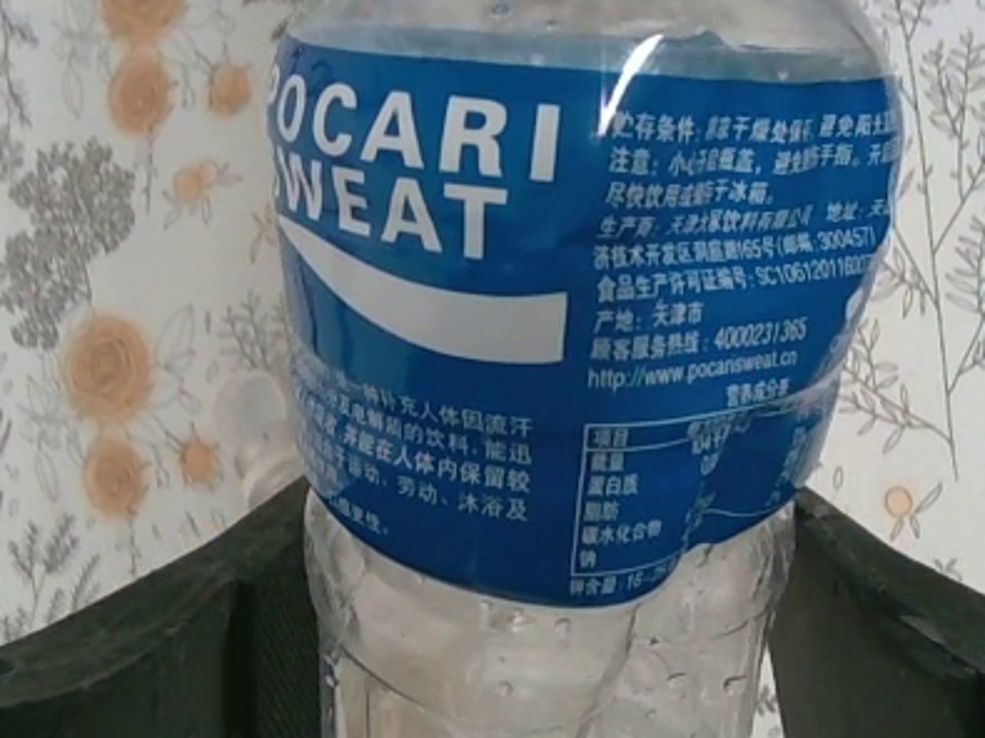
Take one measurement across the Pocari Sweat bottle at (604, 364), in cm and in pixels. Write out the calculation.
True span ≈ 5.2 cm
Edge pixels: (295, 364), (839, 364)
Apparent span = 839 - 295 = 544 px
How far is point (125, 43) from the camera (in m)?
0.377
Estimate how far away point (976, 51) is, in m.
0.297
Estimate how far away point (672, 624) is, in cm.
10.0
